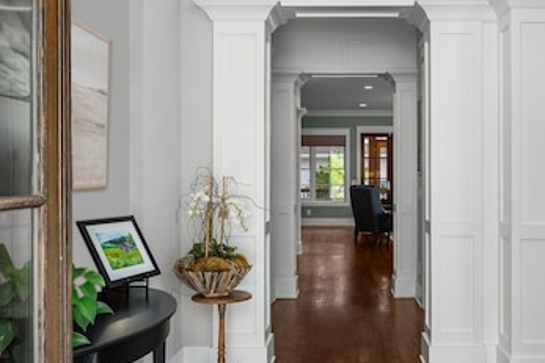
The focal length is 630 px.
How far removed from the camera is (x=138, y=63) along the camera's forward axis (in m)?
3.31

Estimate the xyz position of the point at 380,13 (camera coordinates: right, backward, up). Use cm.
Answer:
(72, -413, 111)

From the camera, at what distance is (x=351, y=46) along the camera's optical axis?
19.9 feet

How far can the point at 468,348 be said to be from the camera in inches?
153

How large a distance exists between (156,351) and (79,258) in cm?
50

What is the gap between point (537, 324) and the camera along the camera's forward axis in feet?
11.8

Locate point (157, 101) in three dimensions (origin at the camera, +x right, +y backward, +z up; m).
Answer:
(-0.62, -3.57, 0.44)

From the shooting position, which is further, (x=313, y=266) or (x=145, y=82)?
(x=313, y=266)

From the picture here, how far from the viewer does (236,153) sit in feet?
13.3

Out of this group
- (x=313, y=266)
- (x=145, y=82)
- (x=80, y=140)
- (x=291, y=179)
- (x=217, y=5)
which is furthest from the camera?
(x=313, y=266)

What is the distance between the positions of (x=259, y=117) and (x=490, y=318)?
195 cm

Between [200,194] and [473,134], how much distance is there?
5.67 ft

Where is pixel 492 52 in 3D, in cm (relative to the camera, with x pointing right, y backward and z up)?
(138, -386, 81)

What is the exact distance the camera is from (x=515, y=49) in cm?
362

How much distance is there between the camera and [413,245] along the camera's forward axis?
6.54 metres

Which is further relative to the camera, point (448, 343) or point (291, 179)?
point (291, 179)

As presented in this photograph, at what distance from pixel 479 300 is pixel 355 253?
20.1 feet

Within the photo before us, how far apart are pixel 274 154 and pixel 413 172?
4.85ft

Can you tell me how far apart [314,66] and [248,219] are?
2.55 m

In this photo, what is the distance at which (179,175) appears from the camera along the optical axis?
160 inches

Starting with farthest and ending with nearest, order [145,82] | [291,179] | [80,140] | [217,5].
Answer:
[291,179] > [217,5] > [145,82] > [80,140]

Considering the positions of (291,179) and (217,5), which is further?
(291,179)

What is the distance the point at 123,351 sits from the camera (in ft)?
6.91
